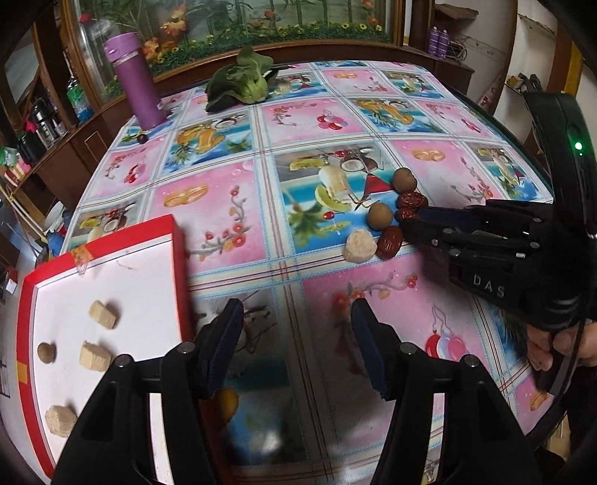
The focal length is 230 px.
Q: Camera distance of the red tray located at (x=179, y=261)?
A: 15.9 cm
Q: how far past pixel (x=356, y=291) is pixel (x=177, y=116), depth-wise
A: 19.3 cm
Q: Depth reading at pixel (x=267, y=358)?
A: 13.5 cm
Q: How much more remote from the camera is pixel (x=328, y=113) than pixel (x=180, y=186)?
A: 6.3 cm
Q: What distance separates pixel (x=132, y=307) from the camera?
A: 15.0 cm
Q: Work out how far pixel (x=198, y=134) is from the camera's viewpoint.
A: 29.1 cm
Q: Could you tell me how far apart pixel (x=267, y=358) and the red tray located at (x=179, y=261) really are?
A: 9.6 cm
